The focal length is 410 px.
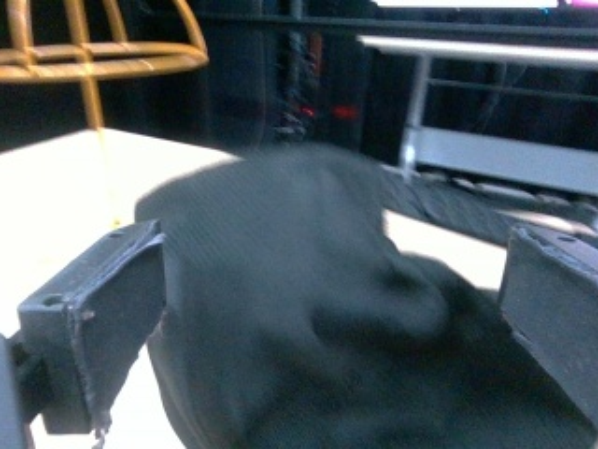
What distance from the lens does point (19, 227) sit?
42.4cm

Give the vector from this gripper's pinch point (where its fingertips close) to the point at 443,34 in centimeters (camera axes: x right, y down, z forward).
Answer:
(36.3, -49.2, 92.8)

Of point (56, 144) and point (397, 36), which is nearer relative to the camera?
point (56, 144)

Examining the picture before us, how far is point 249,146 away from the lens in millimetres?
1747

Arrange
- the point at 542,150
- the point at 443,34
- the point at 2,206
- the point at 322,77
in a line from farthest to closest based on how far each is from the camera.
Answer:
1. the point at 322,77
2. the point at 542,150
3. the point at 443,34
4. the point at 2,206

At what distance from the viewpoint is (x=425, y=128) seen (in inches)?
67.97

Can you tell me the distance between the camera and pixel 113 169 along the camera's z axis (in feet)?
1.919

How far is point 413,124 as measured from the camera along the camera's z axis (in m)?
1.699

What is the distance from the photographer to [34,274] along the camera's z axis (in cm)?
35.3

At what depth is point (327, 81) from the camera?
6.890 ft

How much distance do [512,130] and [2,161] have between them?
6.069 feet

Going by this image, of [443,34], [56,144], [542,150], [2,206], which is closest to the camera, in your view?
[2,206]

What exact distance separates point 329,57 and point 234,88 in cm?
66.7

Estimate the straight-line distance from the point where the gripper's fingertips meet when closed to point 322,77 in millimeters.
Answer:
2141

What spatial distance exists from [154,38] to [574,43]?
1266 millimetres

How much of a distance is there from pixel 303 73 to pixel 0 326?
2021mm

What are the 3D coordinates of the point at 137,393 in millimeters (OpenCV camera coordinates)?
(-101, 106, 251)

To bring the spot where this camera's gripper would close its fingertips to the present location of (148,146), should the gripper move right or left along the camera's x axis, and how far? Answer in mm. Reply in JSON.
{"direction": "left", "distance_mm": 263}

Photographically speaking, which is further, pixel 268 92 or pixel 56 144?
pixel 268 92

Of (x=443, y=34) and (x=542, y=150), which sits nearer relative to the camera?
(x=443, y=34)

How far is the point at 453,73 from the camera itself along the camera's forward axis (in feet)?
5.641

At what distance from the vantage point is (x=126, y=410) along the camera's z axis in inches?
9.46

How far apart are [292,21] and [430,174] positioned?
1117 mm

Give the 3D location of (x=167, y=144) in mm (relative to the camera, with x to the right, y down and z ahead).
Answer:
(-228, -138, 698)

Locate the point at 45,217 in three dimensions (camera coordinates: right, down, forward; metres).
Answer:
(-0.283, -0.007, 0.446)

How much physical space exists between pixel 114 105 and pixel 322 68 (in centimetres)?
108.5
